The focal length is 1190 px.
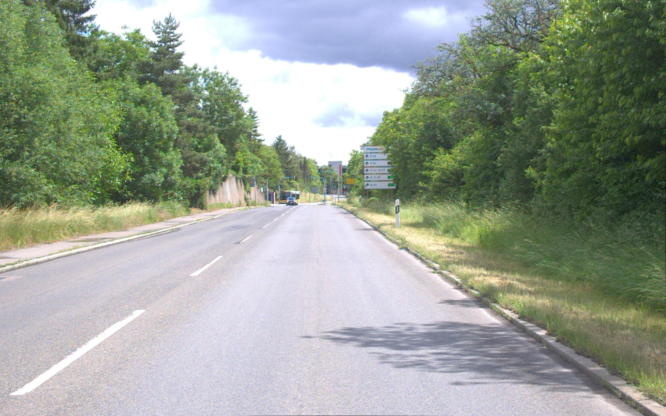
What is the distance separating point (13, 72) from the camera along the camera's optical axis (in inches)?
1485

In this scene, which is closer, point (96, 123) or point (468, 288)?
point (468, 288)

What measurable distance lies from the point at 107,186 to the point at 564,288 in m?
37.6

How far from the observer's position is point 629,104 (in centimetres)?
2297

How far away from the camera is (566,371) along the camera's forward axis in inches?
392

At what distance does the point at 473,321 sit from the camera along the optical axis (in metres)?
13.6

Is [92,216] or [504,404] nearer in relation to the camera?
[504,404]

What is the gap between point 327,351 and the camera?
36.3 ft

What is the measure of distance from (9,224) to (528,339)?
23452mm

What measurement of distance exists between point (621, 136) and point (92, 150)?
25.7 m

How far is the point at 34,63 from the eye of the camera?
134 ft

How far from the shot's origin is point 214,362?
10.5 meters

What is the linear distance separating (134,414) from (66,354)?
3.07 meters

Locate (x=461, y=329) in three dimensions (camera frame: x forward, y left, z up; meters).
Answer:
(12.94, -1.43, -1.36)

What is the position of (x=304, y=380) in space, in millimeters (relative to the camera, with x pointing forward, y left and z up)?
(9412, 206, -1388)

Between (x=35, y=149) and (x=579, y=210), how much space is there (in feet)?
61.5

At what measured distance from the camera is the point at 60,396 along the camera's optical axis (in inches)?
341

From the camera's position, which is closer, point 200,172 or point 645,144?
point 645,144

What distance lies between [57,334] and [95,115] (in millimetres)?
32776

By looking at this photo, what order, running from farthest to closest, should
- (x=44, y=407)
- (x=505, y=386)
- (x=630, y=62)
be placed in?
(x=630, y=62) > (x=505, y=386) > (x=44, y=407)

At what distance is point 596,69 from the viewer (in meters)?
25.0

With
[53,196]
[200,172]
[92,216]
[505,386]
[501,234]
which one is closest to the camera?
[505,386]

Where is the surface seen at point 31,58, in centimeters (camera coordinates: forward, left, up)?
(4126, 1038, 501)
